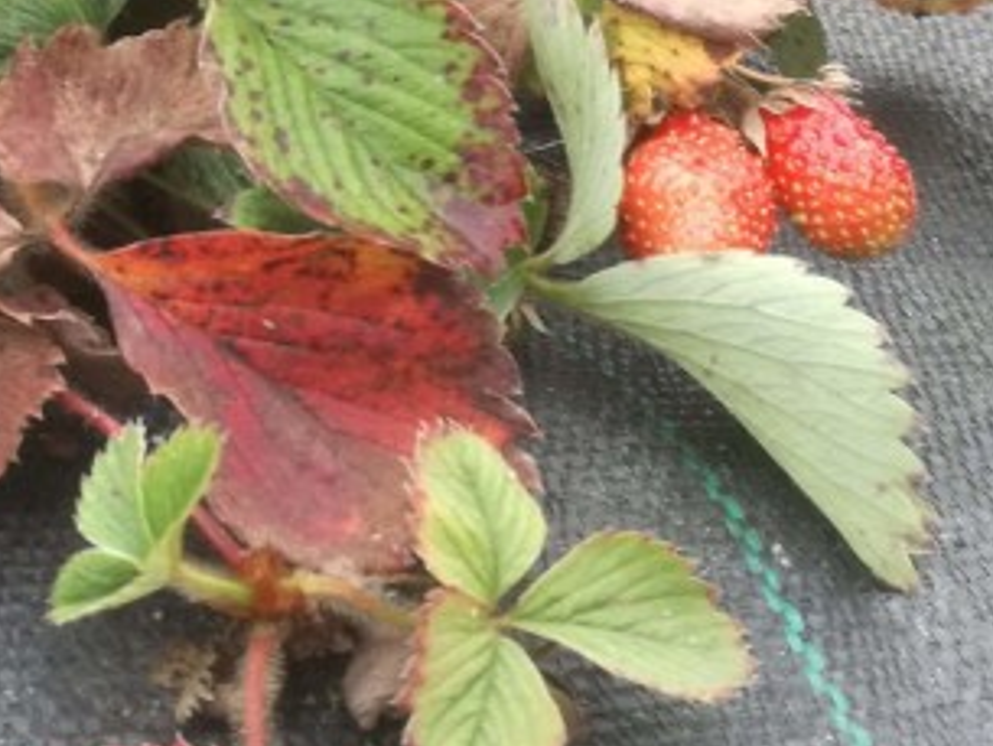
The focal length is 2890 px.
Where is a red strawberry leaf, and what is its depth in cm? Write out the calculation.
Position in the image: (314, 376)
Edge pixels: (96, 258), (503, 444)
Apparent size = sqrt((503 - 96)^2 + (444 - 258)^2) = 447 px
Physical size ≈ 7.1 cm
Distance = focal length * physical size / apparent size = 2890 * 7.1 / 447 = 45.9 cm
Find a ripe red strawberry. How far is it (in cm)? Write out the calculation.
Position in the image: (841, 177)
Edge pixels: (786, 109), (890, 249)
Apparent size = sqrt((890 - 786)^2 + (249 - 109)^2) = 174 px
Physical size ≈ 3.2 cm
Distance = focal length * physical size / apparent size = 2890 * 3.2 / 174 = 53.1 cm
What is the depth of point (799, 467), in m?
0.477
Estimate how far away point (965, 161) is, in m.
0.579
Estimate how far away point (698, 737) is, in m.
0.449
